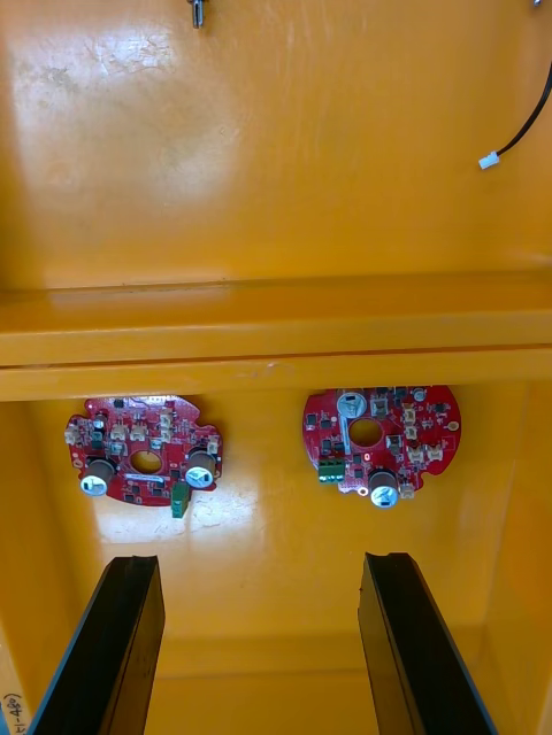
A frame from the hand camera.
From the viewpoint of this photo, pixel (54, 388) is 7.7 in away.
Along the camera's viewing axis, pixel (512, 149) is 8.8 in out.
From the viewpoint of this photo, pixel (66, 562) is 12.1 in away.
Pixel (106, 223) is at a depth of 9.2 in.
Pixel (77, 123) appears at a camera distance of 8.5 in.
